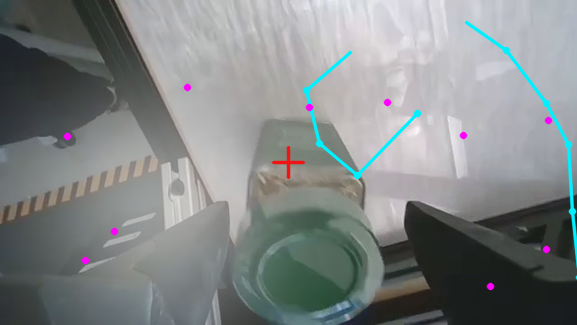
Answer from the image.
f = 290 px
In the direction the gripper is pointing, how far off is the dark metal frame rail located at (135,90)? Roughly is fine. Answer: 8 cm.
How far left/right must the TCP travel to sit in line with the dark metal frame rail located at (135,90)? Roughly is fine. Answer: 10 cm to the left.
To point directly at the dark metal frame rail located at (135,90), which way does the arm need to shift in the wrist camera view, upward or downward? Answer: Up.
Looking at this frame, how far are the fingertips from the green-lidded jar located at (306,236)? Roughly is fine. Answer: 3 cm.
